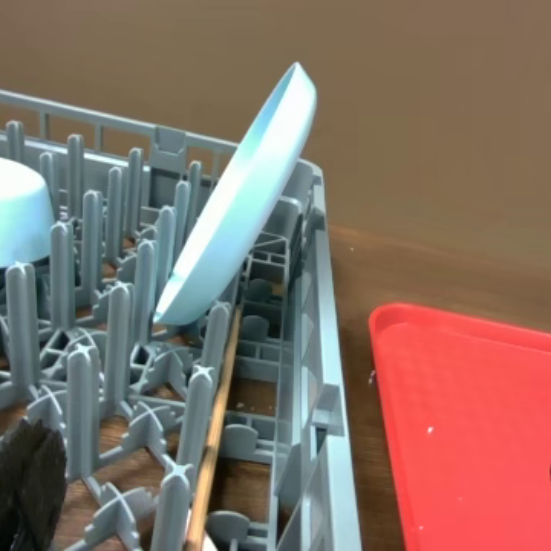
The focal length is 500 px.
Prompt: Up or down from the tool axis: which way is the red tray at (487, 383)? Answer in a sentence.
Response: Move the gripper down.

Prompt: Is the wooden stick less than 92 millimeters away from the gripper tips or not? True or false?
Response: False

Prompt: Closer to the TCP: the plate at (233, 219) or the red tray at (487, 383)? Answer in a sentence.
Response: The plate — that one's closer.

